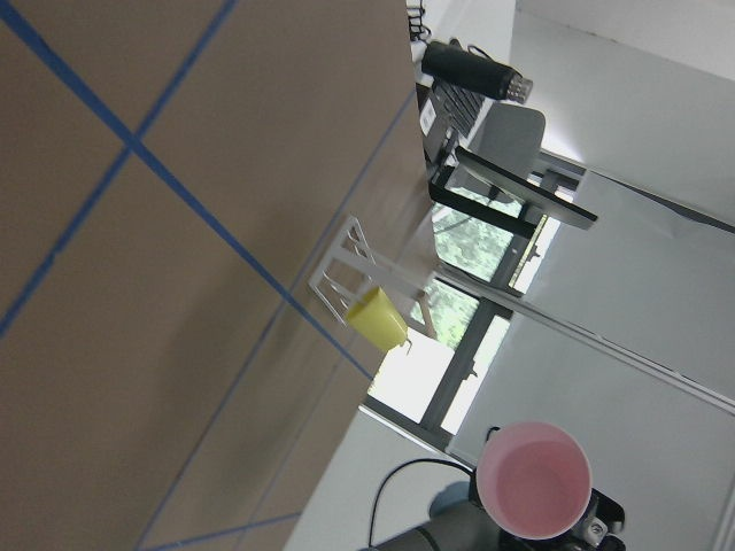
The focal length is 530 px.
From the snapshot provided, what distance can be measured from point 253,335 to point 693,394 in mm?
1190

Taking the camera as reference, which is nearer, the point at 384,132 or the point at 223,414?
the point at 223,414

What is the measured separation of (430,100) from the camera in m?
1.06

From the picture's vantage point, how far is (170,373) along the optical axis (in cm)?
61.2

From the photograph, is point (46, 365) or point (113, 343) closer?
point (46, 365)

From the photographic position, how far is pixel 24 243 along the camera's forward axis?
0.38m

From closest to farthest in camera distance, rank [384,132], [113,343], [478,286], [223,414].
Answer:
[113,343], [223,414], [384,132], [478,286]

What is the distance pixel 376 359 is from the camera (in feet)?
4.80

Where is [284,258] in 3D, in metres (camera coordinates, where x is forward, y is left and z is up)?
(0.730, 0.115, 0.027)

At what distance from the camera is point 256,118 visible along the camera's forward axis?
543mm

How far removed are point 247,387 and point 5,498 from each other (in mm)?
367

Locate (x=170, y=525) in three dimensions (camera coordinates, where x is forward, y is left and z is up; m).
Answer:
(0.777, 0.288, -0.360)

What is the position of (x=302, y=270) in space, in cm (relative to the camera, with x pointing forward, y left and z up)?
(79.7, 9.8, 1.2)

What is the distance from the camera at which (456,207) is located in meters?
1.38

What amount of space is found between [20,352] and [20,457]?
0.374 ft

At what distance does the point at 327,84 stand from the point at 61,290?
0.37m

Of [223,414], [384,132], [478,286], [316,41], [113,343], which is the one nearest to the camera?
[113,343]

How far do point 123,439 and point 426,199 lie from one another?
817mm

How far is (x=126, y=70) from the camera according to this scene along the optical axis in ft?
1.27

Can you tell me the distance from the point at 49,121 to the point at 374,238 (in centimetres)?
70.4

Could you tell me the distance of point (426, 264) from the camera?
1.48m

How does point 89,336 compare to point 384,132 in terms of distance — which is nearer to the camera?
point 89,336

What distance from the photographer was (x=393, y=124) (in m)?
0.86
